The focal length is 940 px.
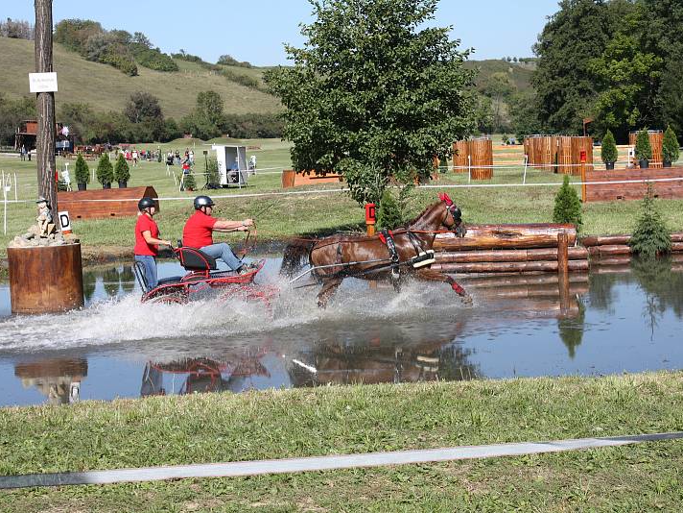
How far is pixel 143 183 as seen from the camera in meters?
55.4

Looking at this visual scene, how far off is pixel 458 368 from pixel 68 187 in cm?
3604

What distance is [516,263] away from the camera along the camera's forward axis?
1875 cm

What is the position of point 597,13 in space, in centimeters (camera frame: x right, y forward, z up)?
(2157, 7951, 2044)

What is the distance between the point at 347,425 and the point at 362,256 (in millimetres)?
7553

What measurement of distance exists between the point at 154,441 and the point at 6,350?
19.0ft

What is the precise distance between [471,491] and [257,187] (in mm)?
39363

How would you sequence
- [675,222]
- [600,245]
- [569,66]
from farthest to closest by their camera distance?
1. [569,66]
2. [675,222]
3. [600,245]

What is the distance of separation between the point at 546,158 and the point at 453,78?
16.8 meters

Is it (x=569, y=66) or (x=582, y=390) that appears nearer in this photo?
(x=582, y=390)

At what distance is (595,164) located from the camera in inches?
1672

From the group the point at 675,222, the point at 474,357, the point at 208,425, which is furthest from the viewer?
the point at 675,222

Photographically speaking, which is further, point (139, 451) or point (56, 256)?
point (56, 256)

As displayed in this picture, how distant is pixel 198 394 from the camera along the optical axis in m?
8.95

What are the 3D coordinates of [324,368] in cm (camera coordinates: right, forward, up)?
(-19, 1062, -126)

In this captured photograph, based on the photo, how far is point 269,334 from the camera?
12837 millimetres

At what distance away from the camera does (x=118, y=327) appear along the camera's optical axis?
42.7ft

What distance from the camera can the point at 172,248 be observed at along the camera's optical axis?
1339cm

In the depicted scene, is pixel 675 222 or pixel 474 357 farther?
pixel 675 222

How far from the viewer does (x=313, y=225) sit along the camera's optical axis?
2871 cm

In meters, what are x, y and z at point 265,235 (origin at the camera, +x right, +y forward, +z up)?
(-2.17, 26.91, 0.59)

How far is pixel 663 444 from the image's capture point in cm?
663

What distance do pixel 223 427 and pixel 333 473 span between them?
149cm
